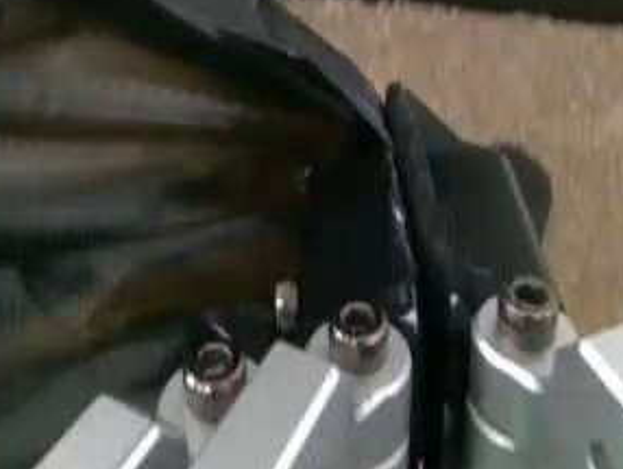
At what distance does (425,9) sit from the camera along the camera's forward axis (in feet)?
1.833

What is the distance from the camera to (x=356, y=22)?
0.564 meters

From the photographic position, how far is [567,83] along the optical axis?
0.531 m

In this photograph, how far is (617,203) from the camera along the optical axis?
0.504 meters

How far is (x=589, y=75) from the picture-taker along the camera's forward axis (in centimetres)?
53.1
